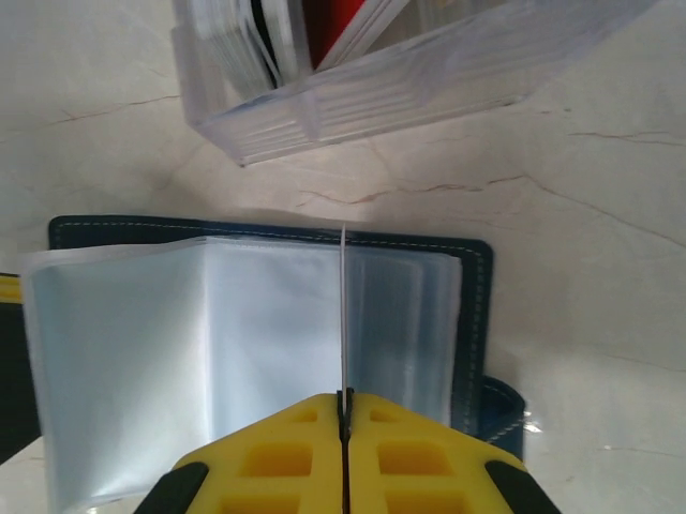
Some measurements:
Q: Work out which of point (147, 31) and point (522, 242) is closer to the camera.
A: point (522, 242)
Q: Camera-to-point (532, 254) range? Answer in metres.
A: 0.121
Q: Camera distance of point (72, 99)? Answer in metres.
A: 0.166
